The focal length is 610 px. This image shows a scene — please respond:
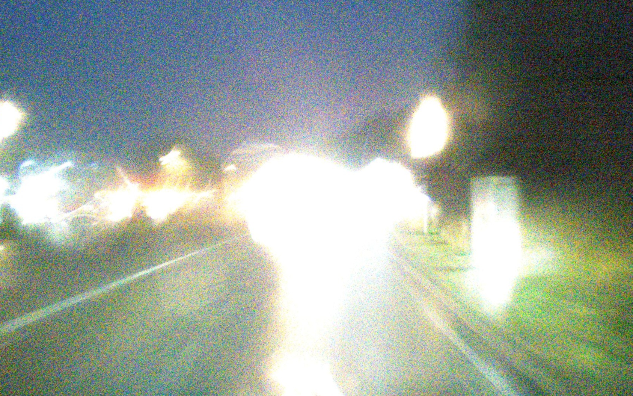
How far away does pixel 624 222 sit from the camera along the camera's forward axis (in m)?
9.79

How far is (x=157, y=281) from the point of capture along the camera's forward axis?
10120 mm

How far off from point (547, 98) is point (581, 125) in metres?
0.93

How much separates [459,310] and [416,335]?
1.78 metres

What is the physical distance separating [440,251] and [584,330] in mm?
7046

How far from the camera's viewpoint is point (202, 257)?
1379 centimetres

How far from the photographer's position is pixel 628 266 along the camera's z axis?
8.84 meters

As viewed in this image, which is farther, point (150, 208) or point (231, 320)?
point (150, 208)

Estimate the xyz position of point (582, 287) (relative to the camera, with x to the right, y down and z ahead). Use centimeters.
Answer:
(386, 123, 882)

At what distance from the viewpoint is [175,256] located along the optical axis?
13.9 m

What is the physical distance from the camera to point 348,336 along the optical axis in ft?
21.4

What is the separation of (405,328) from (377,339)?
66cm

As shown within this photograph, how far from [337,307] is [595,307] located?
3.21m

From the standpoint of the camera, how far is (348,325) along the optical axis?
7.11 metres

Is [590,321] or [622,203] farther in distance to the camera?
[622,203]

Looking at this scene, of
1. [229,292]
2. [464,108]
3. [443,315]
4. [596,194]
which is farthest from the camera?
[464,108]

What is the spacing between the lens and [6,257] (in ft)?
41.4

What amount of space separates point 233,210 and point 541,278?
94.1 feet

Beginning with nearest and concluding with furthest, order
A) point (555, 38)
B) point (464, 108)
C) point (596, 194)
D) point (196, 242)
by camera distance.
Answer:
point (596, 194), point (555, 38), point (196, 242), point (464, 108)

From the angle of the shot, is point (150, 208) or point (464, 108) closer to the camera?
point (464, 108)

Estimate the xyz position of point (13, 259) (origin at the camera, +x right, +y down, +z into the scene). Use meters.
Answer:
(-6.41, 1.23, 12.79)

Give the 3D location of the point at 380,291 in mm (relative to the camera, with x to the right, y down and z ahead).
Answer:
(1023, 1415, 9659)

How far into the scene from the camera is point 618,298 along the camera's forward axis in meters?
7.87
